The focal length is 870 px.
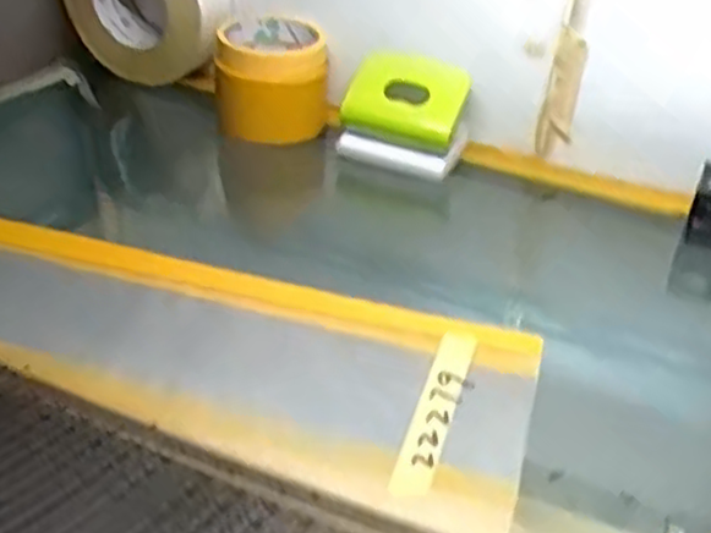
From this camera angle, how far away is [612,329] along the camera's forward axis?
32.98 inches

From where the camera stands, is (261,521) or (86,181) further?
(86,181)

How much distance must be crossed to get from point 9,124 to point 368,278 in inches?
14.38

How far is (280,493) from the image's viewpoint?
37.1 cm

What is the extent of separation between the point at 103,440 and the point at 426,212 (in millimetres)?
457

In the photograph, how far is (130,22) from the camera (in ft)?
2.83

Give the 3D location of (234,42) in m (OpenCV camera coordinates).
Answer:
(-0.109, -0.203, 0.812)

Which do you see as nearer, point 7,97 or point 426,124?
point 426,124

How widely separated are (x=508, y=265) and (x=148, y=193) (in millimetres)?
425

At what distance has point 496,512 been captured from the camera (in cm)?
42.8

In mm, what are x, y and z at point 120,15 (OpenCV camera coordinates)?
(-218, -233, 841)

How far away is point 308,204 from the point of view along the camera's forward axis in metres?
0.86

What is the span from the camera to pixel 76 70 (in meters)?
0.86

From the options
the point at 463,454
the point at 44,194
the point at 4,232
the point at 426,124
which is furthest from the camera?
the point at 44,194

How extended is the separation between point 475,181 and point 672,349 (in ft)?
0.81

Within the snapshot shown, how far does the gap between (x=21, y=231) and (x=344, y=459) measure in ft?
1.06

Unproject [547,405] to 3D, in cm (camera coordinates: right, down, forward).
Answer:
(20.1, 14.5, 89.7)

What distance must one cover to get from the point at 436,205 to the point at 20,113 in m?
0.40

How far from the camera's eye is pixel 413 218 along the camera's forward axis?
0.82 m

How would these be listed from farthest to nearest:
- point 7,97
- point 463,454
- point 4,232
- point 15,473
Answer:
point 7,97, point 4,232, point 463,454, point 15,473

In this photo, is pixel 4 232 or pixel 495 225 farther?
pixel 495 225

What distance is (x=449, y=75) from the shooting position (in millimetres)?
736

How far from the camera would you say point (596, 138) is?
756 millimetres
